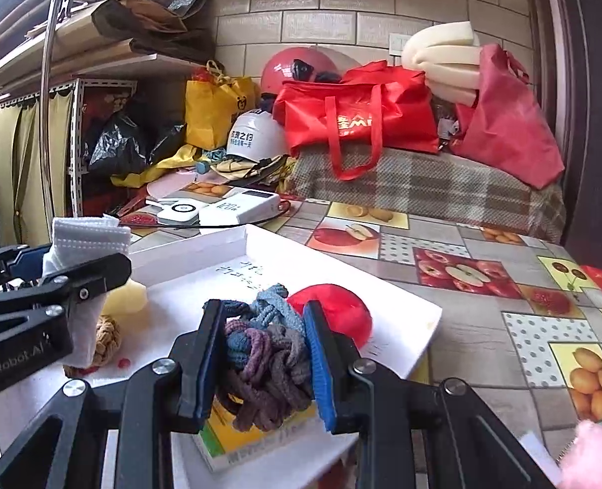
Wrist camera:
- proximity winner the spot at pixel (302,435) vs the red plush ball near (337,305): spot at pixel (302,435)
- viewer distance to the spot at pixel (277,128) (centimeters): 84
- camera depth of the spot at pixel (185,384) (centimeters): 7
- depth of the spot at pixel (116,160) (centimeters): 85
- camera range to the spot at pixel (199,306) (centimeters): 27
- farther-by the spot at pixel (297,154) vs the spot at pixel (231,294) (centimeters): 45
